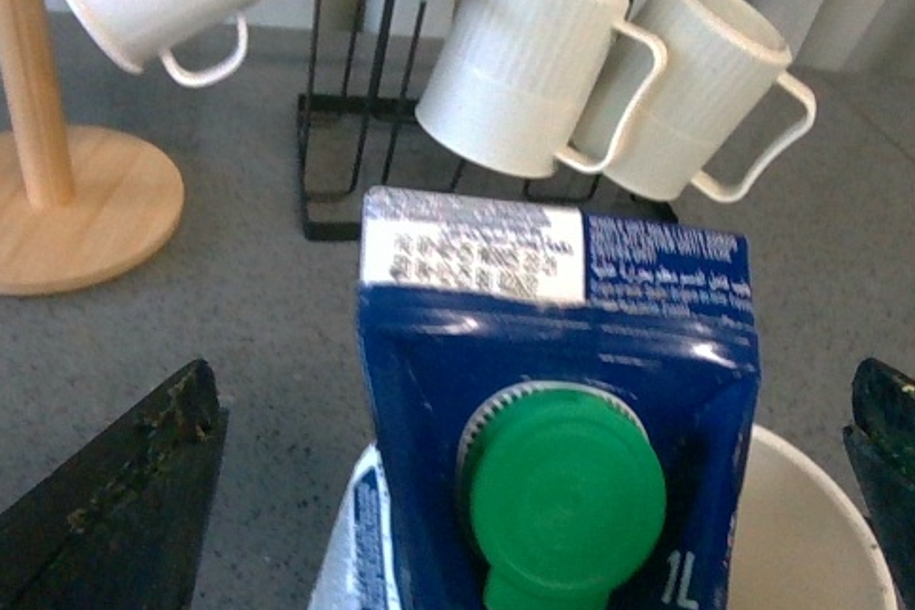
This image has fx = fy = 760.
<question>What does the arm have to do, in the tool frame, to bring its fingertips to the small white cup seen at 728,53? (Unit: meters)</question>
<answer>right: 0.121 m, down: 0.043 m, forward: 0.266 m</answer>
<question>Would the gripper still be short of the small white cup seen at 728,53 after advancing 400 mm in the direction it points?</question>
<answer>nope</answer>
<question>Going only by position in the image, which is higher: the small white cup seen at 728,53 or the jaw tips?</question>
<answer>the small white cup seen at 728,53</answer>
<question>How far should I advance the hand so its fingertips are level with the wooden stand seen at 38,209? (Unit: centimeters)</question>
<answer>about 24.5 cm</answer>
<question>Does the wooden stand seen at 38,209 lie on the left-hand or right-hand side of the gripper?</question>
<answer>left</answer>
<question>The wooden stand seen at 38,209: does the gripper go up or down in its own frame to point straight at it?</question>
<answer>down</answer>
